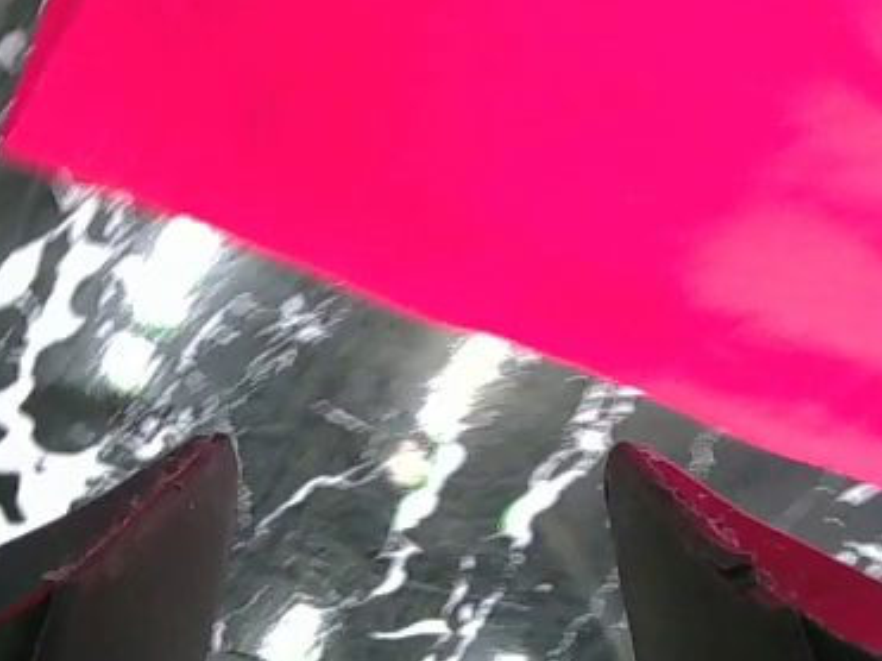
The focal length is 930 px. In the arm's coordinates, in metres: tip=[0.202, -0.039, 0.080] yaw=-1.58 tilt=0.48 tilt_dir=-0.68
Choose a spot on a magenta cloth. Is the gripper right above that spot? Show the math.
Magenta cloth: at (752, 89)
Where the gripper would land: (326, 288)
Gap right in the image: about 0.100 m
Gap up in the image: about 0.040 m
Image right, in the arm's axes = (cos(yaw), sin(yaw)) = (cos(-1.58), sin(-1.58)) = (-0.009, -1.000)
Image up, in the arm's axes = (-sin(yaw), cos(yaw)) = (1.000, -0.009)
Move = gap right * image right + gap up * image up = 0.100 * (-0.009, -1.000) + 0.040 * (1.000, -0.009) = (0.039, -0.100) m
New position = tip + move = (0.202, -0.039) + (0.039, -0.100) = (0.241, -0.139) m
Length of the move = sqrt(0.039^2 + (-0.100)^2) = 0.107 m
Lined up (within 0.02 m)? 0.107 >= 0.02, so no
